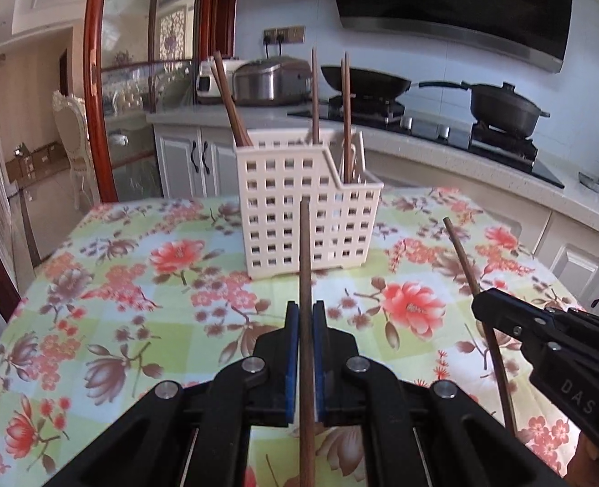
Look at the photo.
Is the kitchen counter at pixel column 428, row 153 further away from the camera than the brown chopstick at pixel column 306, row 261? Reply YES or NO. YES
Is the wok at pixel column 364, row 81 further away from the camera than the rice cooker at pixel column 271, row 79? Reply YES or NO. NO
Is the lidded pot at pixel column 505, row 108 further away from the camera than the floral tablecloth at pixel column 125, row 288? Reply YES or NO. YES
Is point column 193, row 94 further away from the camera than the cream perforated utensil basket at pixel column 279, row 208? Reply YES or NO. YES
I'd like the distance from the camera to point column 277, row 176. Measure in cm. 24.6 centimetres
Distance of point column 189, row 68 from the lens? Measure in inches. 51.5 inches
